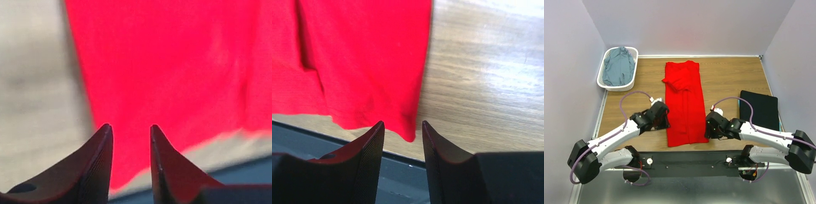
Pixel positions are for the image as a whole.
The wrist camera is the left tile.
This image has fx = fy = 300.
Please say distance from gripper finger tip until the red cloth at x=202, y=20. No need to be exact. 10 cm.
